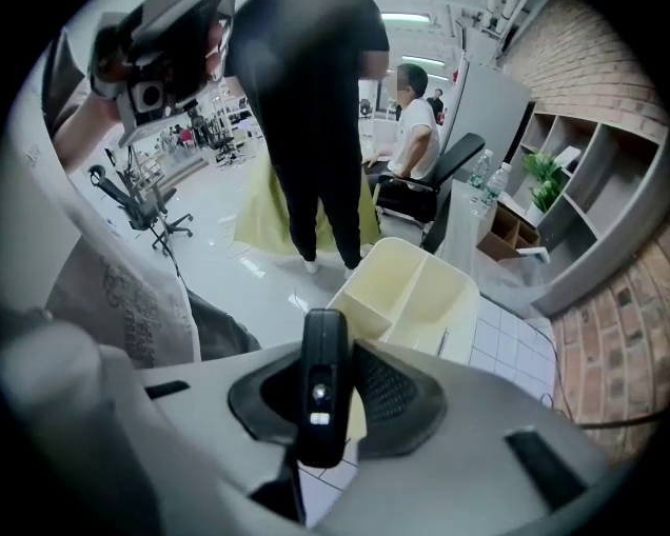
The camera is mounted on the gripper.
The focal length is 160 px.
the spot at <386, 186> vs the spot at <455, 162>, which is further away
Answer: I'd go with the spot at <386, 186>.
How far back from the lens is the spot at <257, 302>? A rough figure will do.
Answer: The depth is 1.01 m.
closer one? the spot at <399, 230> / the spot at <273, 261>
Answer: I'd say the spot at <273, 261>.
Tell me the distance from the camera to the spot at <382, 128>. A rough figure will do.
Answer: About 1.00 m from the camera.
